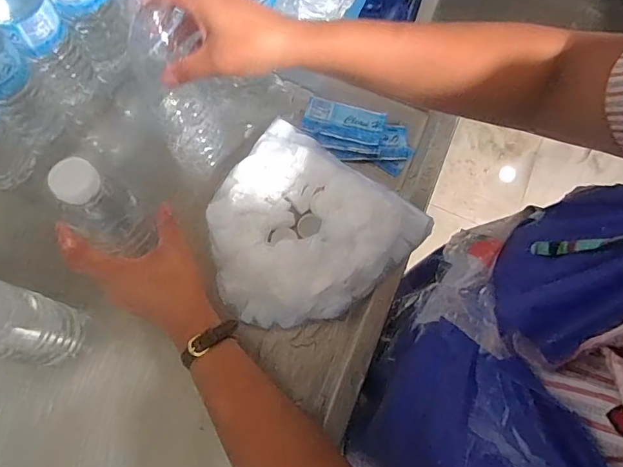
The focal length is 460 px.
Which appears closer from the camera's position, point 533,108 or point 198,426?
point 533,108

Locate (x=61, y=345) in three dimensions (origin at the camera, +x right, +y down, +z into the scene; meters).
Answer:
(-0.248, 0.111, 0.449)

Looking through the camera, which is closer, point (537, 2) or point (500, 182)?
point (500, 182)

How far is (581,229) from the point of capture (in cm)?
27.7

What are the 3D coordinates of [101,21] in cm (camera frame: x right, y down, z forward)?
(-23.9, -24.1, 51.7)

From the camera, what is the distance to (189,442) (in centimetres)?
45.1

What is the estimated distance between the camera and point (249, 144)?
568 mm

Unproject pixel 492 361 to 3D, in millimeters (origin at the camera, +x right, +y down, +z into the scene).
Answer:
(100, 71, 253)

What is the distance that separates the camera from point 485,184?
1493 millimetres

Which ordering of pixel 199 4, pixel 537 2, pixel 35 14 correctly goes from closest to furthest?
pixel 199 4 < pixel 35 14 < pixel 537 2

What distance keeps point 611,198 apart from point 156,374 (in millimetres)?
438

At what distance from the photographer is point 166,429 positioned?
1.480 ft

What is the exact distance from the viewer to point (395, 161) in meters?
0.561

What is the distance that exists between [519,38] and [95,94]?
0.490 metres

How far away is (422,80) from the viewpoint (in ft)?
1.249

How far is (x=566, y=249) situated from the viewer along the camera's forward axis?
274mm

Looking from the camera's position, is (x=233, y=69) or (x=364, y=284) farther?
(x=364, y=284)

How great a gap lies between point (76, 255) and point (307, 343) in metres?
0.245

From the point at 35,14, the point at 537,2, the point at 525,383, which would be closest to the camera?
the point at 525,383

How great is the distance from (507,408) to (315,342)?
279 millimetres

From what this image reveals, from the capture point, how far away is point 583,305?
0.228 meters

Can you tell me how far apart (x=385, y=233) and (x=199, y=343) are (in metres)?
0.211

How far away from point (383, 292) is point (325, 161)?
6.32 inches
